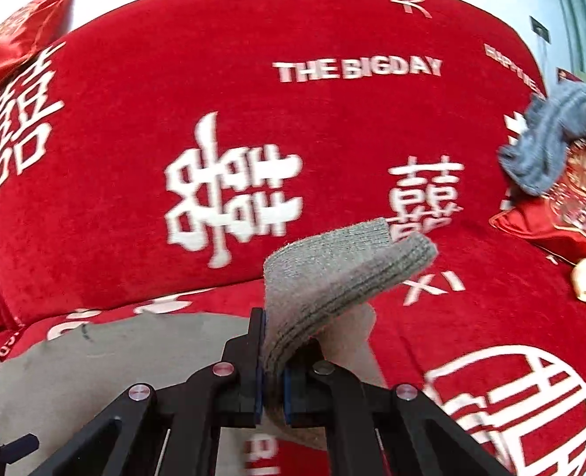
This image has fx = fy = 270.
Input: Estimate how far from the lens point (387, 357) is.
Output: The depth is 30.0 centimetres.
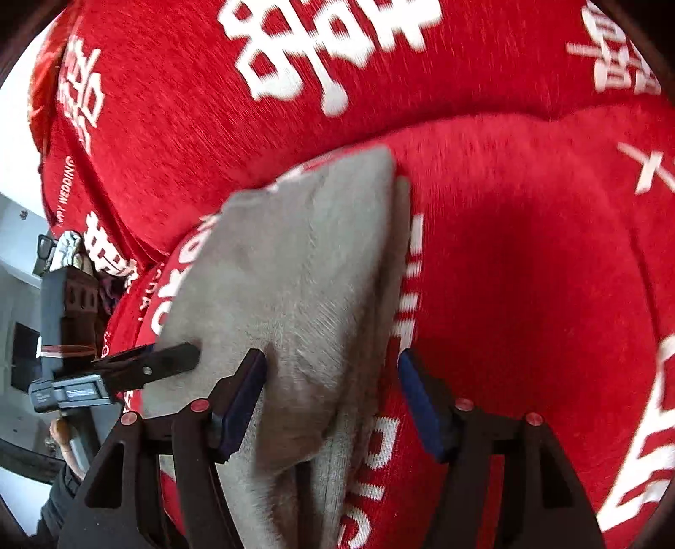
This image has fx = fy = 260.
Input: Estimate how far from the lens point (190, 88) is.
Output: The depth is 18.1 centimetres.
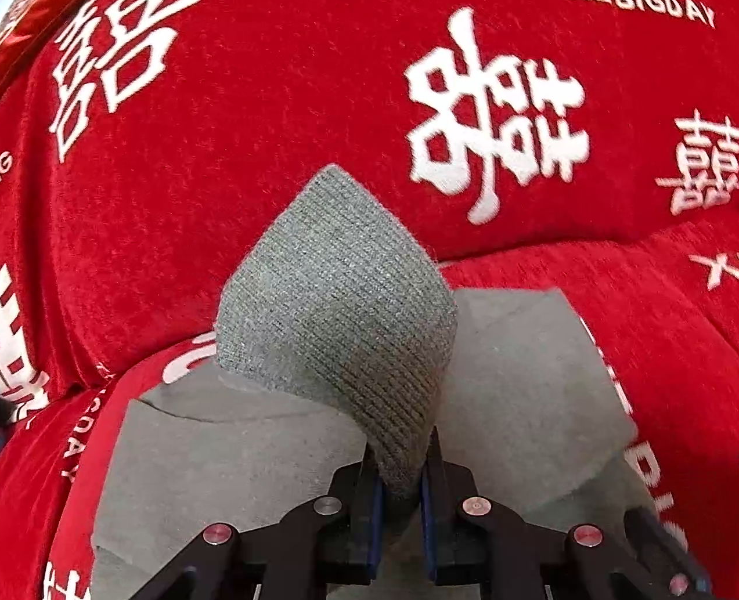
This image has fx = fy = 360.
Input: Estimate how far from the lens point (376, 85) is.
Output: The depth is 27.3 centimetres.
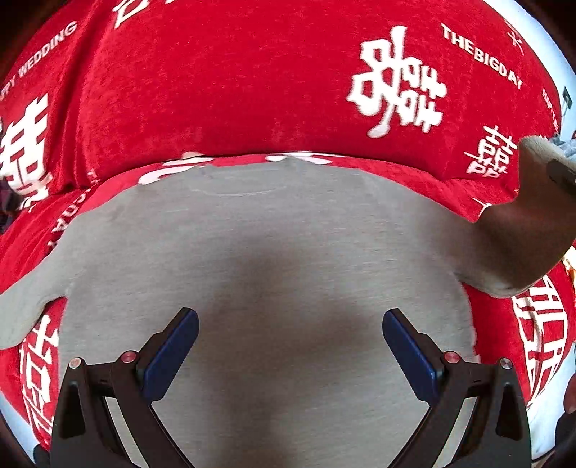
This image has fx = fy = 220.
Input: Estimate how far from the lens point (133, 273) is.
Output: The depth is 17.7 centimetres.
